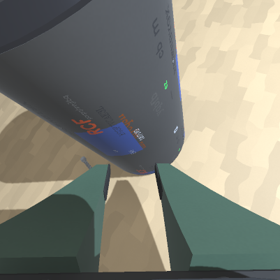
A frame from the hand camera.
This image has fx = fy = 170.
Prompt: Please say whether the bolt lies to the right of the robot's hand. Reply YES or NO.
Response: NO.

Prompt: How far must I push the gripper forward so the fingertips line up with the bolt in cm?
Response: Around 4.8 cm to go.

